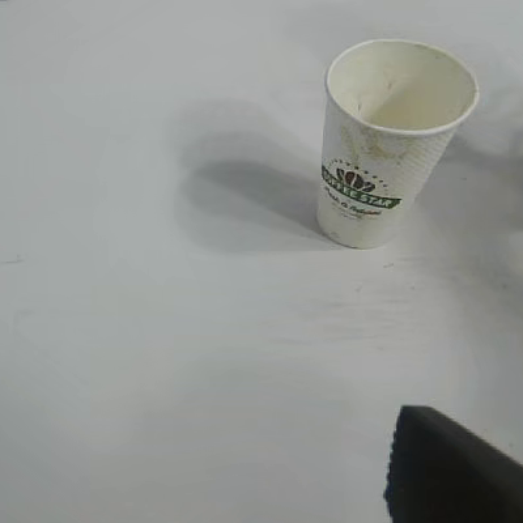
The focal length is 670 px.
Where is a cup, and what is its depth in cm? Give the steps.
Position in the image: (402, 94)
Edges: (318, 219), (427, 46)
Apparent size = √((427 − 318)² + (219 − 46)²) = 204 px
Physical size ≈ 12.7 cm
Distance from the camera = focal length × physical size / apparent size = 670 × 12.7 / 204 = 41.7 cm
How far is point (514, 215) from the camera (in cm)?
47.9
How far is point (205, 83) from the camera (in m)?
0.58
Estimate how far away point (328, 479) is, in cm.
36.7
